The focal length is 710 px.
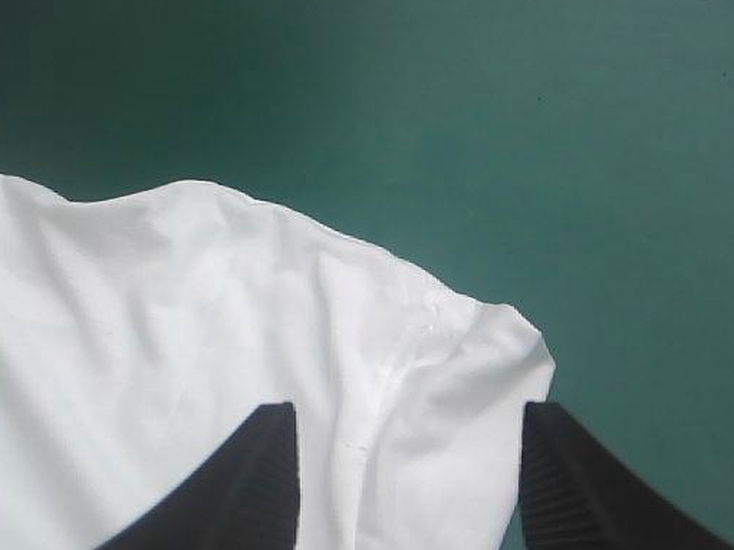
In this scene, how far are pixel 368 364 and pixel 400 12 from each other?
324 millimetres

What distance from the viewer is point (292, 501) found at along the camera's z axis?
117 millimetres

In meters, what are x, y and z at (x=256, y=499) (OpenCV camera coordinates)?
(-0.014, 0.029, 0.094)

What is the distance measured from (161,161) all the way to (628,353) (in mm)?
331

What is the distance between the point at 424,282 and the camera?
43.0cm

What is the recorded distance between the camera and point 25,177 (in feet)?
1.624

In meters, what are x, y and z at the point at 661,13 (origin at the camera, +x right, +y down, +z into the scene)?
(0.240, -0.213, 0.571)

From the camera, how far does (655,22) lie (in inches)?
22.21

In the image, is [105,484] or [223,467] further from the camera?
[105,484]

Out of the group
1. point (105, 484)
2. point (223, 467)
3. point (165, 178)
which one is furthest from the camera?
point (165, 178)

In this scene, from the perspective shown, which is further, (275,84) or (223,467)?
(275,84)

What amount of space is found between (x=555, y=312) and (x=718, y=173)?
0.545 feet

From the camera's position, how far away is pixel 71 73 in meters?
0.555

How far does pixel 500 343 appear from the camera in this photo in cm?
37.9

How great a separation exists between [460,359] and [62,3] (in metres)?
0.469

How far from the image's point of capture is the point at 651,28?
1.840 ft

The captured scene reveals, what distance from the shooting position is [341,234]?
45.5cm

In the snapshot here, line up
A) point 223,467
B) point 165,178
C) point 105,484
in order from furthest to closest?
point 165,178 > point 105,484 > point 223,467

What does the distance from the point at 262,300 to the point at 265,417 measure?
0.317m

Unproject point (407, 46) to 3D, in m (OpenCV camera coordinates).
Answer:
(0.032, -0.181, 0.559)

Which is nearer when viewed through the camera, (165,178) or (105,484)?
(105,484)

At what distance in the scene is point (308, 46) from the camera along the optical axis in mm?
564

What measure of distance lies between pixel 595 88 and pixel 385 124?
16.1 cm
